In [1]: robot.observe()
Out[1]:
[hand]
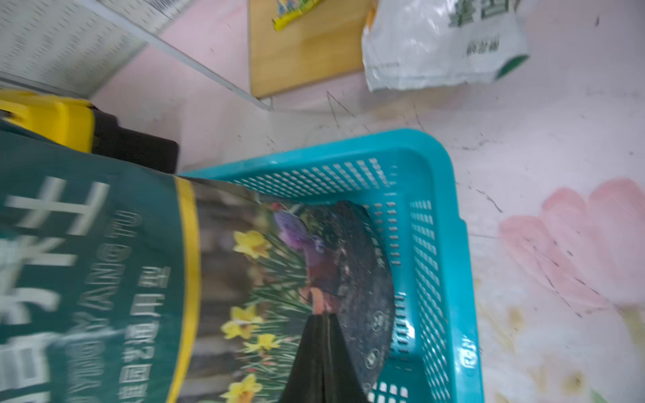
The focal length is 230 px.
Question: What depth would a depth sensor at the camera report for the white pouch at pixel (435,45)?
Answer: It's roughly 19.6 cm from the lens.

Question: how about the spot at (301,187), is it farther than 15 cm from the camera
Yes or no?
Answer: Yes.

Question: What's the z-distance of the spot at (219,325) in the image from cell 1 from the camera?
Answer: Somewhere near 12.1 cm.

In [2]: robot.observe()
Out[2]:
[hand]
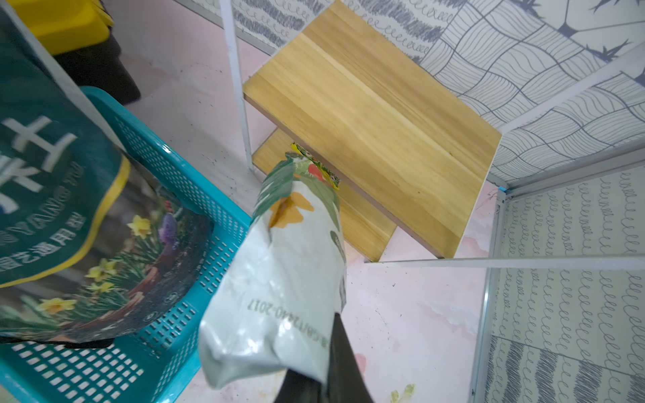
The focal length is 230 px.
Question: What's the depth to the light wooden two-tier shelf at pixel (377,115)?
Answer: It's roughly 28.0 cm from the lens.

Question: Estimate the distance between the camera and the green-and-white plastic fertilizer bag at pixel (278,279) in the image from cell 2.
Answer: The depth is 7.2 cm.

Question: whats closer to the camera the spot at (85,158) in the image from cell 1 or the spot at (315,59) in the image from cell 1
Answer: The spot at (85,158) in the image from cell 1 sits closer.

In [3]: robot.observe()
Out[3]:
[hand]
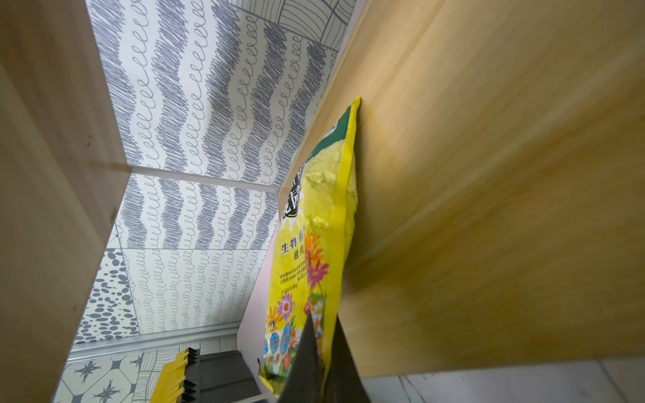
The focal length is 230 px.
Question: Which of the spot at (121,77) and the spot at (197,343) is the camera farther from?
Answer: The spot at (197,343) is further.

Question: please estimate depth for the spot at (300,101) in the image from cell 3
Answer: Roughly 34.0 cm from the viewpoint.

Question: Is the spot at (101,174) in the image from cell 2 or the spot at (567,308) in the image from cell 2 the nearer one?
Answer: The spot at (101,174) in the image from cell 2 is closer.

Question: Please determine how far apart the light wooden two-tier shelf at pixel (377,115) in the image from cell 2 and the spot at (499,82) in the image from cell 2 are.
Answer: Best guess: 31.5 cm.

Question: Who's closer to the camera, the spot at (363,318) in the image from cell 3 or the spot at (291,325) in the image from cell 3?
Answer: The spot at (291,325) in the image from cell 3 is closer to the camera.

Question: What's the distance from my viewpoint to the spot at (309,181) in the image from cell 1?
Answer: Estimated at 24.3 cm.

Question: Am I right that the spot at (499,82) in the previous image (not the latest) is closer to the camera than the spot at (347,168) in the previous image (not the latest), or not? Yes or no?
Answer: No.

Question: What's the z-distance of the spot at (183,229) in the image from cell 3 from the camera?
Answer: That's 44.7 cm.

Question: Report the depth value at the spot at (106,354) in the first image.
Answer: 9.6 cm, roughly.

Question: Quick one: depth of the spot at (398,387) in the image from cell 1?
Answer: It's 24.0 cm away.

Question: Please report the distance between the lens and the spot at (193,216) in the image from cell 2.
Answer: 32.5 cm, roughly.

